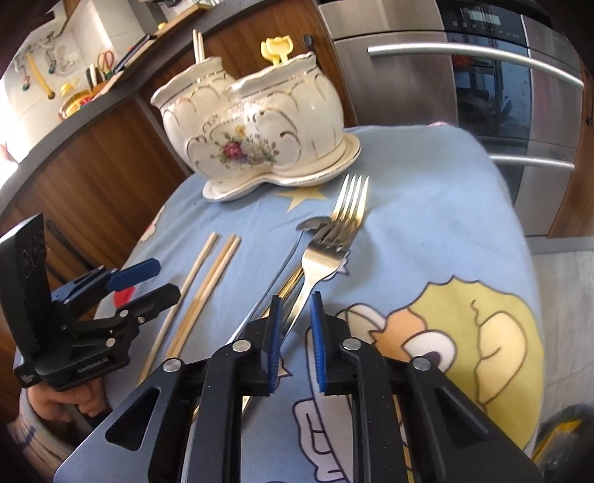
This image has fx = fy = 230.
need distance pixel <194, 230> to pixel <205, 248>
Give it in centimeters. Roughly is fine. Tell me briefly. Straight-line distance, pixel <194, 230> to pixel <205, 248>: 5 centimeters.
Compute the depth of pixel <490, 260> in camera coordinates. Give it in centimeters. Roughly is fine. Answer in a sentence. The camera is separated from pixel <490, 260> by 10 centimeters.
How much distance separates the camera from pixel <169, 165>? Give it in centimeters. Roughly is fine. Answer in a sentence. Pixel <169, 165> has a depth from the camera of 52 centimeters.
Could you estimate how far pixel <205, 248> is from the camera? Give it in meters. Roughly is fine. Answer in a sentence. The camera sees pixel <205, 248> at a depth of 0.20 meters.
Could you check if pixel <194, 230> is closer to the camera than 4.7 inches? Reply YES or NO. NO
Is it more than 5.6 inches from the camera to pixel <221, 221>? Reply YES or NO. YES
